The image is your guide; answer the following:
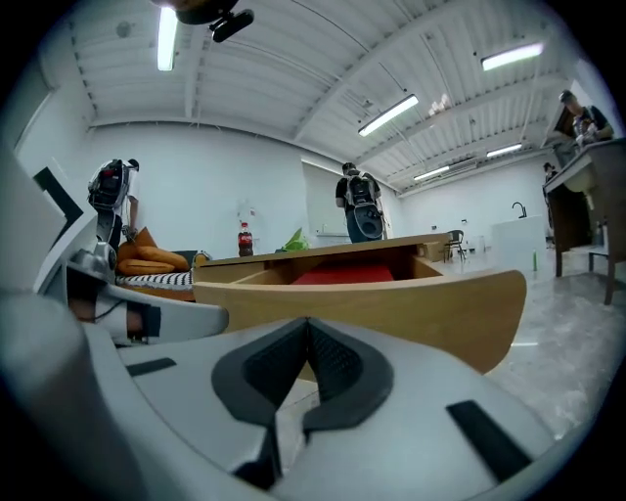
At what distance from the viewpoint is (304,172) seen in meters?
2.935

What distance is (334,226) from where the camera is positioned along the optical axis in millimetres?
3181

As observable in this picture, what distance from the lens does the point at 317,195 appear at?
303.1 centimetres

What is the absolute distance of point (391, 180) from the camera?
4426 mm

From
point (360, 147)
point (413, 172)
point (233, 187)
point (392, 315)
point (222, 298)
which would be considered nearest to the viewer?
point (392, 315)

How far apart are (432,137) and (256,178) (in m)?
4.127

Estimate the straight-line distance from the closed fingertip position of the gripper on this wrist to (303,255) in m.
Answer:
0.197

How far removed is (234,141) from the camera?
2.032 metres

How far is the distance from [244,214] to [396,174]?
4.889 m

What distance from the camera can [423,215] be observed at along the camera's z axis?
15.385 ft

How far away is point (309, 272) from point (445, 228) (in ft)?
19.468

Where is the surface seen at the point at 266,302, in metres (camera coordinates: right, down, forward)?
(-0.042, 0.052, 0.129)

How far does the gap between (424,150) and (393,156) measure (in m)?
0.902

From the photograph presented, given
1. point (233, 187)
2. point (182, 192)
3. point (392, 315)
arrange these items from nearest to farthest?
1. point (392, 315)
2. point (182, 192)
3. point (233, 187)

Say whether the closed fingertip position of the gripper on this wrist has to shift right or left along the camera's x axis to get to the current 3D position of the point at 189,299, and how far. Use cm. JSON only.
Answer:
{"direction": "left", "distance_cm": 106.8}

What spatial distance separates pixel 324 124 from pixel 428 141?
2.707 m

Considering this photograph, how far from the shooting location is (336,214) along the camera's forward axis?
3.306 metres

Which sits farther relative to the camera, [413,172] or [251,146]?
[413,172]

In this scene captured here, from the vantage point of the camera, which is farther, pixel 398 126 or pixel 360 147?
pixel 360 147

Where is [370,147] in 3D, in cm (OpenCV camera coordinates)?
(144.1, -244.7, 308.3)

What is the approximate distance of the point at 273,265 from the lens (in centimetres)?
38.8

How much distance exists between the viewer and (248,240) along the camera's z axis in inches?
23.42

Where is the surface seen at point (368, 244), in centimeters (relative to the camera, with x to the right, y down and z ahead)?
(10.2, -0.5, 25.6)

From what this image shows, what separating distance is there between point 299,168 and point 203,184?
70.10 inches

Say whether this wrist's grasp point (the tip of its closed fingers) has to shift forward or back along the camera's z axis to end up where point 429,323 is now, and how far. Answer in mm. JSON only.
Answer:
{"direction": "back", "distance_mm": 23}

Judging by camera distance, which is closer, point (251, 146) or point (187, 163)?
point (187, 163)

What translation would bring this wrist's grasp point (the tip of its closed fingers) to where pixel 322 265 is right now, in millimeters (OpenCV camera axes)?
(34, -6, 259)
